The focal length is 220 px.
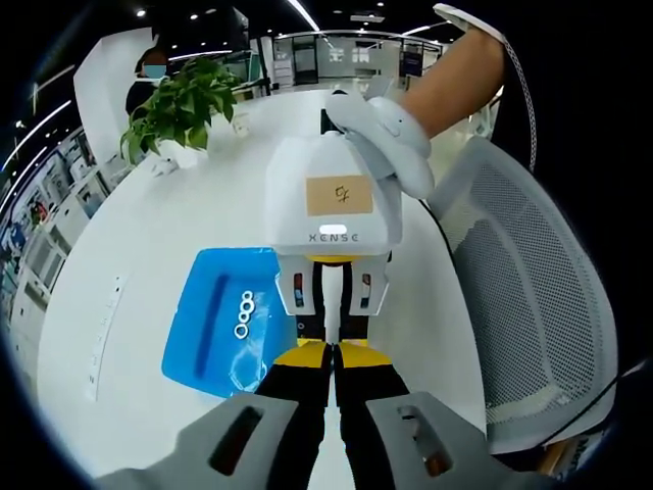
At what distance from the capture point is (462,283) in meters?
0.303

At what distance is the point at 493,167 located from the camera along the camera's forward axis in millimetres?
248

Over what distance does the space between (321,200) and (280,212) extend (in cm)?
1.8

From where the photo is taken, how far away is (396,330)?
0.733 ft

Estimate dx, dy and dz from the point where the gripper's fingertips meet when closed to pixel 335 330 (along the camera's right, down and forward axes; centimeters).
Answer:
(0.1, 3.6, 11.3)

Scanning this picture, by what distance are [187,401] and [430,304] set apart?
32.2 centimetres

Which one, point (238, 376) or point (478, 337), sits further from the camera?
point (478, 337)

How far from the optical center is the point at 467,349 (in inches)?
7.70

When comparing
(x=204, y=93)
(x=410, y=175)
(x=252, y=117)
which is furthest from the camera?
(x=252, y=117)

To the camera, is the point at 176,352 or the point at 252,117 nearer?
the point at 176,352

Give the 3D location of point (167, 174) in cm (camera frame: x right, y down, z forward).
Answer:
(-55.0, -24.0, 54.4)

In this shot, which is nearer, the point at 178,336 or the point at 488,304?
the point at 178,336

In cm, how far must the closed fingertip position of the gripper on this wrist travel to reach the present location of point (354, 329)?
4.9

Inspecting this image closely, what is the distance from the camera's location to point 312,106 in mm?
907

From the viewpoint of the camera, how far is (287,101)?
3.511 feet

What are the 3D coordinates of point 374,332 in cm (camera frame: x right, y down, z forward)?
(4.9, 9.7, 22.4)

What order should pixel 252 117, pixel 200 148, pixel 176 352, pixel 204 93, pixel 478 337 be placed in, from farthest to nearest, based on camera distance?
pixel 252 117, pixel 200 148, pixel 204 93, pixel 478 337, pixel 176 352

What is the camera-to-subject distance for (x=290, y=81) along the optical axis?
4.940m

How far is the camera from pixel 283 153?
0.309 feet

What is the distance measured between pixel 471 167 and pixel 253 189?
0.419 meters

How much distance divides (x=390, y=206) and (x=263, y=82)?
1845 mm

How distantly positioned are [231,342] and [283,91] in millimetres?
6308

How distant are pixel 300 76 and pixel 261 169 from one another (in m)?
6.510

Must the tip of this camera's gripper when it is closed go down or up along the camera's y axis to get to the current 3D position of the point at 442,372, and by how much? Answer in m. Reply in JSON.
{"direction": "down", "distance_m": 0.081}

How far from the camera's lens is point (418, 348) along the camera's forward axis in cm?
20.7

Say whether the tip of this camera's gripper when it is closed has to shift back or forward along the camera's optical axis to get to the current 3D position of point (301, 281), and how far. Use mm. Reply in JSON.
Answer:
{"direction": "forward", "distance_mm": 42}

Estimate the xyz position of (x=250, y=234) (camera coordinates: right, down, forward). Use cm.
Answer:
(-13.1, -1.8, 33.3)
